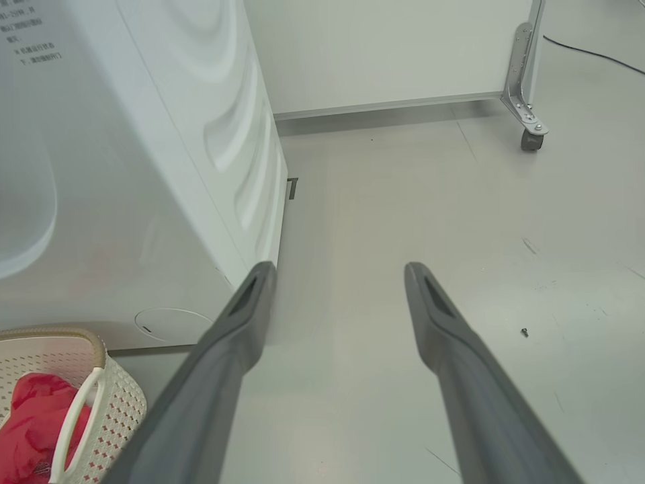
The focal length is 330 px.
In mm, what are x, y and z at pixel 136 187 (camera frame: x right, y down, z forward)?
(-166, -48, 287)

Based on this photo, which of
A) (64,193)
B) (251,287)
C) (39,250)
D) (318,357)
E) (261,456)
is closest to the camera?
(251,287)

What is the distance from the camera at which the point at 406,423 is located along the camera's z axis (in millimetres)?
414

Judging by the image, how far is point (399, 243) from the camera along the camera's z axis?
649 millimetres

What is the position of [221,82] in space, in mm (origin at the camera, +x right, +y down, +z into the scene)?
(-138, -212, 446)

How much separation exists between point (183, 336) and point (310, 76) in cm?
69.2

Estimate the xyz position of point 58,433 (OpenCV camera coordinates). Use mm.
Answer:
(-311, 224, 351)

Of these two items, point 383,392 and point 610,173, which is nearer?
point 383,392

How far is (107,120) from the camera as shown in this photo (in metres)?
0.245

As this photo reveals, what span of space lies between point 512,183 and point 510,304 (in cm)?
32.8

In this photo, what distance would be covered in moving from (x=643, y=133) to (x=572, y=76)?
0.376 m

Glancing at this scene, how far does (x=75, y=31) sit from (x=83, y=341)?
0.366 m

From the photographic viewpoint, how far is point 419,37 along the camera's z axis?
31.10 inches

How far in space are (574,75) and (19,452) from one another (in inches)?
61.81

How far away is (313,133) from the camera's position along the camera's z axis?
1015 millimetres

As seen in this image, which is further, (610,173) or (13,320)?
(610,173)

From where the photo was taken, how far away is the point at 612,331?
0.463m

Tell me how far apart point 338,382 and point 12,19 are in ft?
1.592

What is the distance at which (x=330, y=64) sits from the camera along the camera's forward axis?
83.2 cm

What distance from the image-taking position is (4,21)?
0.197 metres

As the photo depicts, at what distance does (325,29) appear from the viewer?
30.63 inches

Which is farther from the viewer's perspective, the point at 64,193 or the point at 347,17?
the point at 347,17

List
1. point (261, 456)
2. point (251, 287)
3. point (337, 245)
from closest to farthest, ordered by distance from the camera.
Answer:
point (251, 287) < point (261, 456) < point (337, 245)
